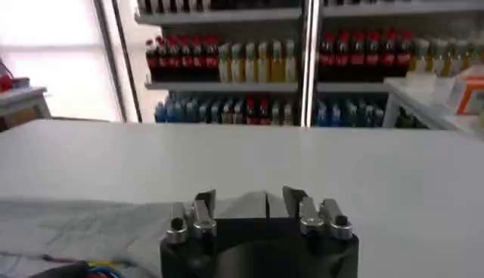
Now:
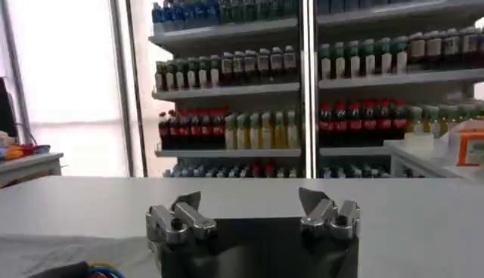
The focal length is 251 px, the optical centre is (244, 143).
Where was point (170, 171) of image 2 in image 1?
[162, 103]
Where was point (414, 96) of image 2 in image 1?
[423, 26]
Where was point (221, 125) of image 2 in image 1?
[214, 56]
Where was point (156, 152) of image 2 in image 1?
[147, 85]
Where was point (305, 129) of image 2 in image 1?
[304, 62]
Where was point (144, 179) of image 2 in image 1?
[138, 125]
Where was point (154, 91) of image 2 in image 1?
[137, 14]
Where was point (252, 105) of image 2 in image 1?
[247, 33]
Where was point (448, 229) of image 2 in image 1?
[439, 190]
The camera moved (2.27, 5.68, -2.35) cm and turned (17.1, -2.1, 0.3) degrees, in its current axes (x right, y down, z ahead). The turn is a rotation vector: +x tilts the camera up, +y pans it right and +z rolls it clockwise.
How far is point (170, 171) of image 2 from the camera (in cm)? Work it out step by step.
In image 1: (162, 103)
Lens distortion: small
Corrected for the turn = (162, 103) rotated by (-17.1, 2.1, -0.3) degrees = (172, 179)
Disparity in y = 179 − 171 = 8 px, too small to triangulate
Depth by eye ≈ 163.5 cm
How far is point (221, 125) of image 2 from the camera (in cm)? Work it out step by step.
In image 1: (214, 56)
Lens distortion: small
Corrected for the turn = (214, 56) rotated by (-17.1, 2.1, -0.3) degrees = (224, 134)
Disparity in y = 134 − 125 = 9 px, too small to triangulate
Depth by eye ≈ 147.4 cm
